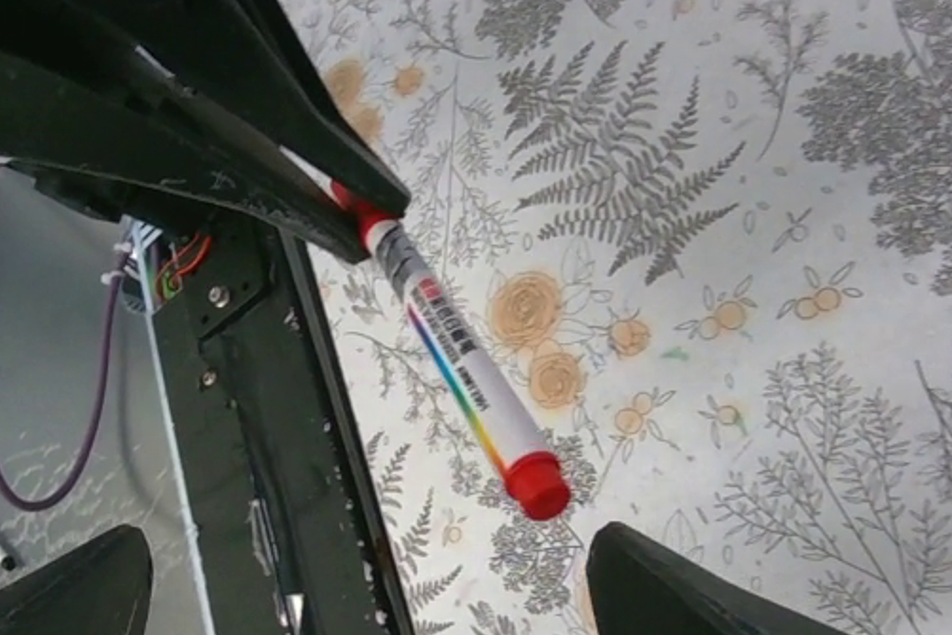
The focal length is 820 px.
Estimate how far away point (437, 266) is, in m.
0.446
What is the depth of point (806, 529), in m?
0.314
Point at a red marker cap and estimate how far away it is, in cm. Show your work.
Pixel: (535, 486)
Edge pixels: (523, 457), (553, 516)
Span in the image = √((553 - 523)² + (516 - 457)²) = 66 px
Real span ≈ 1.1 cm
Distance = focal length × real span / span in the image = 820 × 1.1 / 66 = 13.7 cm
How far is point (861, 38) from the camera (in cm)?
33.2
